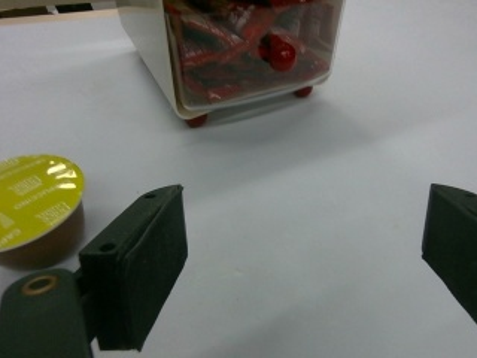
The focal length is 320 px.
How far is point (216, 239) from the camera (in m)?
0.17
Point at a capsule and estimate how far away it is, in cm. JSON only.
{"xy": [21, 205], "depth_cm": 12.8}
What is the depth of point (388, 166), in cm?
21.6
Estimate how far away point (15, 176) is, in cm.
13.8
